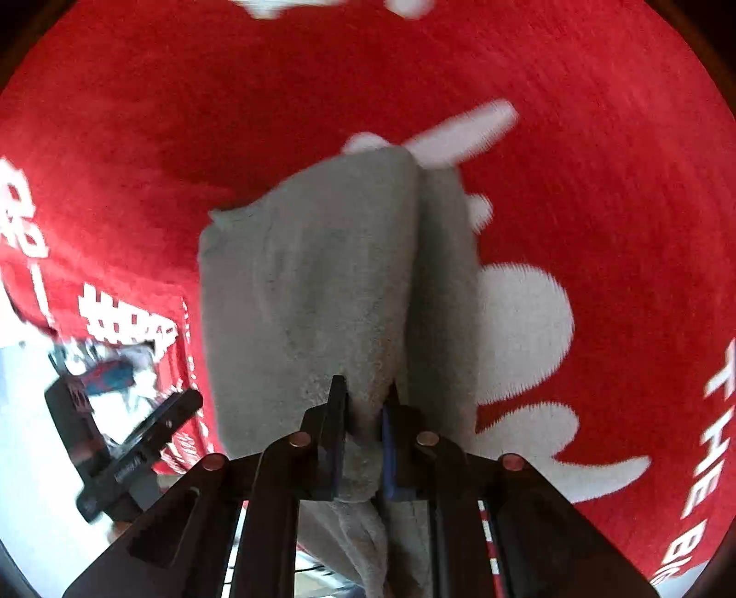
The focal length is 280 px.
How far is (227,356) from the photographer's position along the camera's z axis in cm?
22.4

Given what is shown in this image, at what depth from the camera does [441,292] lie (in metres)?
0.140

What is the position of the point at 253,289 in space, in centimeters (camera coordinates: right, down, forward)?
(-8.4, -1.9, 20.6)

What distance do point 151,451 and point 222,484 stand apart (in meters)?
0.177

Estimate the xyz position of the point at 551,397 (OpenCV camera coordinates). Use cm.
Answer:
(10.0, 4.4, 12.0)

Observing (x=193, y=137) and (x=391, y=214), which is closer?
(x=391, y=214)

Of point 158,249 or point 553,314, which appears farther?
point 158,249

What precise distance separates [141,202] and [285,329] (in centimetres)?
24.3

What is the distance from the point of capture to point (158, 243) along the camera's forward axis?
0.302 metres

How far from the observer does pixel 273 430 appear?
0.179m

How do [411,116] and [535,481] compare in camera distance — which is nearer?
[535,481]

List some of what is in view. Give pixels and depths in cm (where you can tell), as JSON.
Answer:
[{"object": "red blanket", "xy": [598, 160]}, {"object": "grey garment", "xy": [322, 275], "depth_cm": 15.3}]

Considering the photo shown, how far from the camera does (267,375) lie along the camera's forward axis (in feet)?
0.615

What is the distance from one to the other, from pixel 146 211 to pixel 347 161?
0.258m

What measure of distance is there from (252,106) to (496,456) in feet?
0.973

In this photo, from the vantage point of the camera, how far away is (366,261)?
0.132 meters

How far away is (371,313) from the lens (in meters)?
0.125

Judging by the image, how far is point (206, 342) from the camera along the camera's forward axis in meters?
0.252
